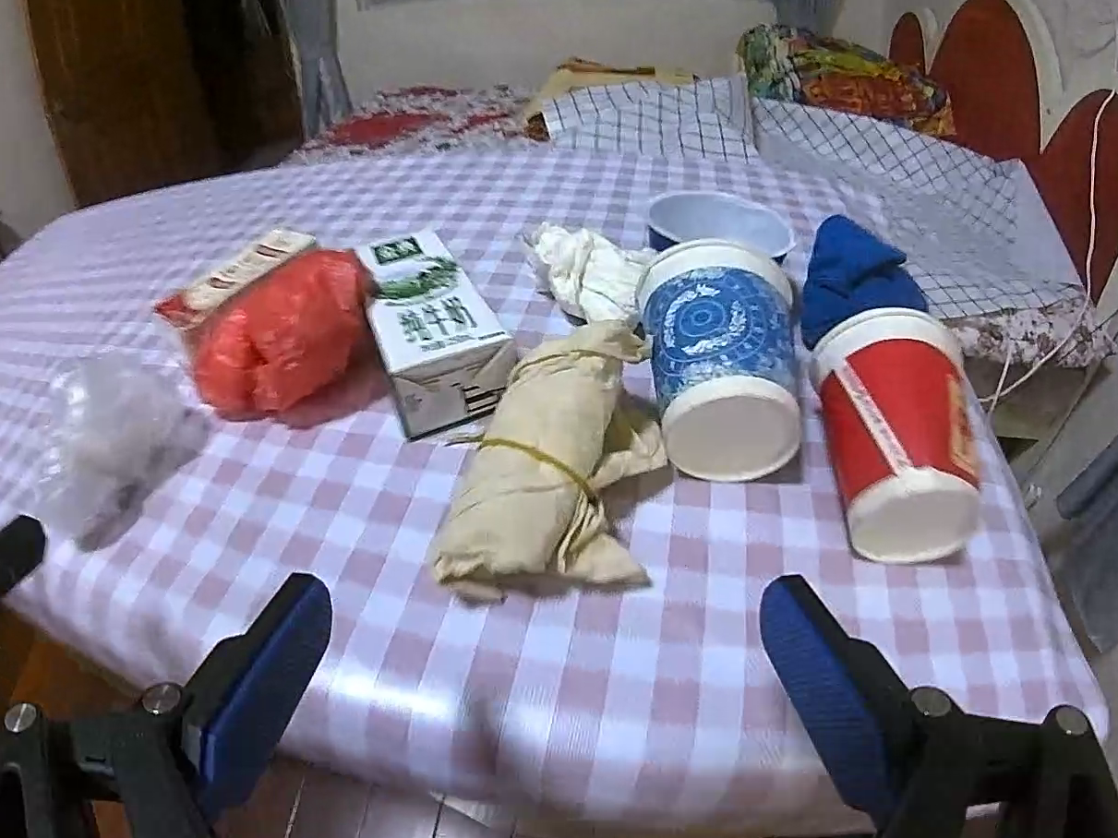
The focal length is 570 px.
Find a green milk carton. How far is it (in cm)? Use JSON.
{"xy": [436, 330], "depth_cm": 23.3}
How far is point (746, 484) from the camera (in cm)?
21.6
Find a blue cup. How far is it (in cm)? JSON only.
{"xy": [724, 368], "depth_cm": 19.0}
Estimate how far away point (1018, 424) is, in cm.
82.5
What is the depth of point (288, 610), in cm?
9.3
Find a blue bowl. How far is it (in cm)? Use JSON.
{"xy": [724, 222], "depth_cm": 31.5}
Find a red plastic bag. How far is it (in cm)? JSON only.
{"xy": [279, 330], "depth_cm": 23.3}
